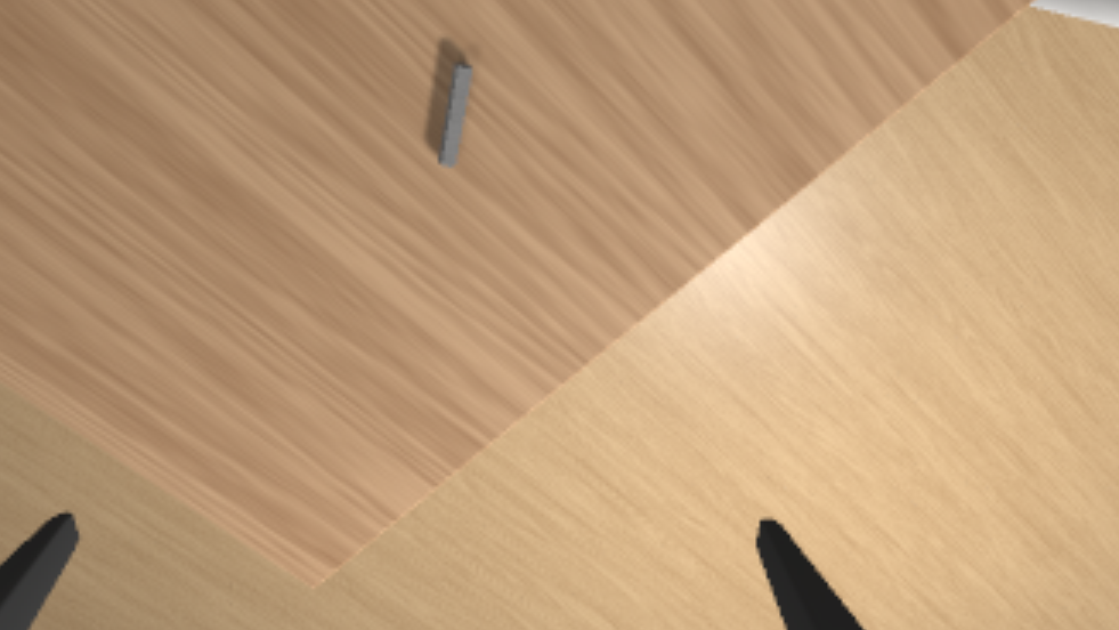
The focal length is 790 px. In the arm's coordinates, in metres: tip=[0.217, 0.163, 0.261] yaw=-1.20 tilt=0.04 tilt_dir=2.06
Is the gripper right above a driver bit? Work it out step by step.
Driver bit: at (456, 114)
Where the gripper would land: (495, 65)
Error right in the image: about -0.018 m
Error up in the image: about -0.021 m
Image right, in the arm's axes = (cos(yaw), sin(yaw)) = (cos(-1.20), sin(-1.20)) = (0.362, -0.932)
Image up, in the arm's axes = (-sin(yaw), cos(yaw)) = (0.932, 0.362)
Move = error right * image right + error up * image up = -0.018 * (0.362, -0.932) + (-0.021) * (0.932, 0.362) = (-0.026, 0.009) m
Target = tip + move = (0.217, 0.163) + (-0.026, 0.009) = (0.191, 0.172) m
Distance to move = sqrt((-0.026)^2 + 0.009^2) = 0.028 m
Lined up (within 0.02 m)? 0.028 >= 0.02, so no
